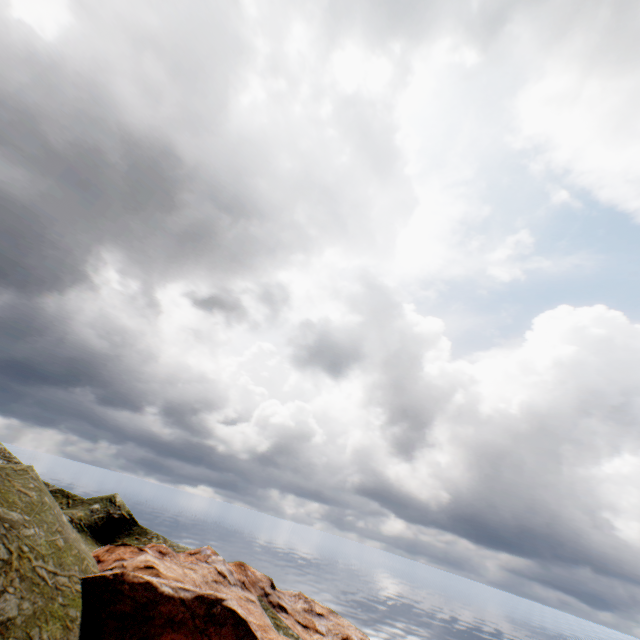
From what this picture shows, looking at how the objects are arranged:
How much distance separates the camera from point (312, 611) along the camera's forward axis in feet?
131

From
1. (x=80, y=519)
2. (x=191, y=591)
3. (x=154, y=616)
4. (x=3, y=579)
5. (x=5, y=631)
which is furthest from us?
(x=80, y=519)

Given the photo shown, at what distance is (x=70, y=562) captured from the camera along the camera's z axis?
838 inches

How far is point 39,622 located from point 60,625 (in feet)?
4.61

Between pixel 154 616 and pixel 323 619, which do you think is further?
pixel 323 619

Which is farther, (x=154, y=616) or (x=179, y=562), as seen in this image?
(x=179, y=562)

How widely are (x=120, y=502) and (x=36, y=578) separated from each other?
25.5 meters

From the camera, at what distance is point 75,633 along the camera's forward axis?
725 inches

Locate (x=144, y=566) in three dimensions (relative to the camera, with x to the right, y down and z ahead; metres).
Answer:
(-13.13, 18.44, 23.94)

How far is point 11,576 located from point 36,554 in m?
2.22

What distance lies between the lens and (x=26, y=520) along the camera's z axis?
20.6 meters

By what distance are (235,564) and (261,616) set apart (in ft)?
28.0

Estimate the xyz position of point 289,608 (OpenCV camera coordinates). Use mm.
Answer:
(-3610, 34147, 37875)

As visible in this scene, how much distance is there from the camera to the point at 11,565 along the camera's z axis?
17719 millimetres

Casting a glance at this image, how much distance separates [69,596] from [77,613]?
109 cm

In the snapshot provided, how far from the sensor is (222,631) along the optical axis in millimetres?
21109

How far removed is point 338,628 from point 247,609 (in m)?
18.1

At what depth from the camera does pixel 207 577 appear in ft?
95.2

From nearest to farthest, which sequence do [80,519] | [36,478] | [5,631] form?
[5,631] → [36,478] → [80,519]

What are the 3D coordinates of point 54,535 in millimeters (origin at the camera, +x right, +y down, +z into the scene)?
(-17916, 14542, 21594)

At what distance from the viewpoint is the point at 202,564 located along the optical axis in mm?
30953

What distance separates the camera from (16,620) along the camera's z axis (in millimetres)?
16172

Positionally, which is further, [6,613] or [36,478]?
[36,478]
